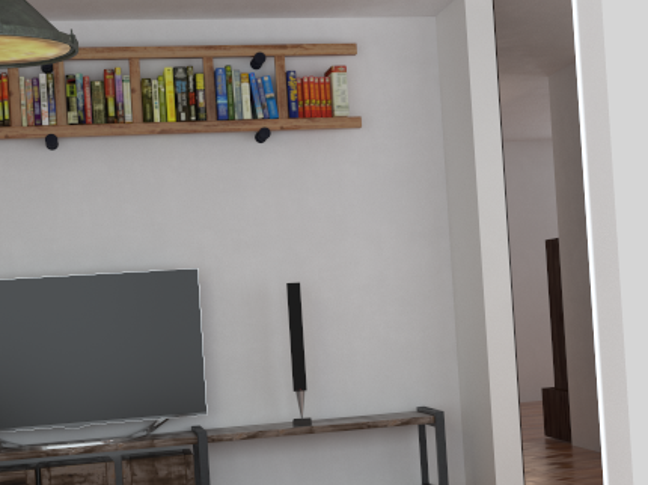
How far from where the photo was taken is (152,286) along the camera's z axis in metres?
6.40

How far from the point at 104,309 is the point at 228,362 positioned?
68 centimetres

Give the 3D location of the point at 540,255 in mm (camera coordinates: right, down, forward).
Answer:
(2086, 124, 12783)

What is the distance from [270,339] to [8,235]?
135 cm

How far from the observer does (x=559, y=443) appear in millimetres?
9050

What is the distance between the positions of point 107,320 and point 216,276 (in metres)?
0.60

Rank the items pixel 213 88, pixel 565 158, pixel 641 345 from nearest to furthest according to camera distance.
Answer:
pixel 641 345, pixel 213 88, pixel 565 158

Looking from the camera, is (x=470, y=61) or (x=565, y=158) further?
(x=565, y=158)

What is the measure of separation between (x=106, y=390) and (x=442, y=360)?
66.9 inches

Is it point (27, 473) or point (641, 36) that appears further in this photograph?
point (27, 473)

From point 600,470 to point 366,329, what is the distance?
71.6 inches

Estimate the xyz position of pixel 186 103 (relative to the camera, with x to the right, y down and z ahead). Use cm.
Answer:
(-66, -67, 649)

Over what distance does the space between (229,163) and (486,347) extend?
1.57 metres

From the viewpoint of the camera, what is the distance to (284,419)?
6666 mm

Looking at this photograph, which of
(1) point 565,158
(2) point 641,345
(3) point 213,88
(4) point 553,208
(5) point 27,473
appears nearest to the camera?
(2) point 641,345

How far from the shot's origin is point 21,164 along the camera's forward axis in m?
6.52

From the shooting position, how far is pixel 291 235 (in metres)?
6.73

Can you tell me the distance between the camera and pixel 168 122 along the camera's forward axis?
649 cm

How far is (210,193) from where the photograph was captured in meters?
6.66

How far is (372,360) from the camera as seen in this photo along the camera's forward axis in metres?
6.76

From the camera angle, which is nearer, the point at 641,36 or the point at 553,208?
the point at 641,36

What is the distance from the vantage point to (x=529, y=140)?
12818 mm

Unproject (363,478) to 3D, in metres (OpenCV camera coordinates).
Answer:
(0.20, 1.19, 6.72)
